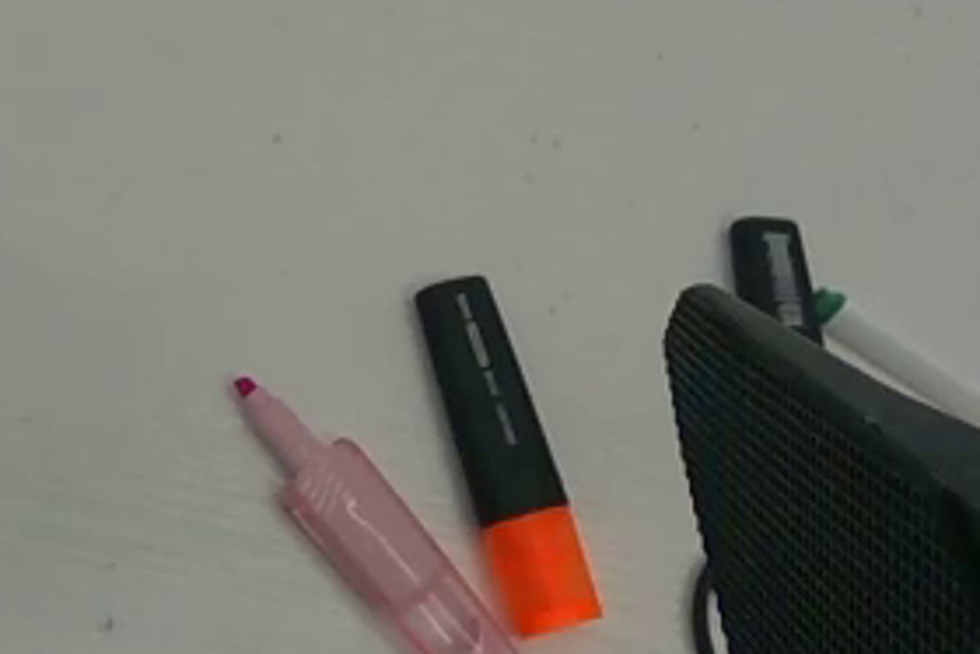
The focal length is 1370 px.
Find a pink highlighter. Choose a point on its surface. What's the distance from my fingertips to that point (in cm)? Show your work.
Where the fingertips would meet: at (243, 379), depth ≈ 14.8 cm
Pink highlighter: at (341, 494), depth ≈ 37.8 cm
Forward = object depth − fingertip depth = 37.8 − 14.8 = 23.0 cm
Right of the fingertips ≈ 1.4 cm
Down from the fingertips ≈ 7.0 cm
Total distance = √(forward² + right² + down²) = √(23.0² + 1.4² + 7.0²) = 24.1 cm
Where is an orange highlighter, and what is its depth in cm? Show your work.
Pixel: (533, 554)
Opposite edges: (444, 284), (558, 626)
Apparent span = √((558 − 444)² + (626 − 284)²) = 360 px
Physical span ≈ 10.2 cm
Depth = focal length × physical span ÷ apparent span = 1370 × 10.2 ÷ 360 = 38.8 cm
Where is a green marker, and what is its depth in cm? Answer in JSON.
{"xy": [845, 316], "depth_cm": 44.6}
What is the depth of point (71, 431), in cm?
38.2
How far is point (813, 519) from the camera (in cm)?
10.8
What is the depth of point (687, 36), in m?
0.482
